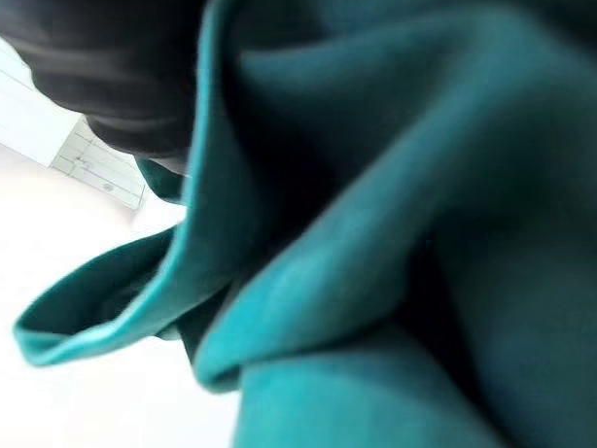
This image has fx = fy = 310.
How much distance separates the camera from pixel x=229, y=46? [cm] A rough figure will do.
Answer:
6
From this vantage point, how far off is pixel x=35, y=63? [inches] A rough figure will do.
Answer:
4
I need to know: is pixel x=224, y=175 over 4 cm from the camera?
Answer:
yes
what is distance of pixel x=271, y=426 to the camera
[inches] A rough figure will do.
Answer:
2
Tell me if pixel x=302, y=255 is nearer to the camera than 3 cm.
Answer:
no
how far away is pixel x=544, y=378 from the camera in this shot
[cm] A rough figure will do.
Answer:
5
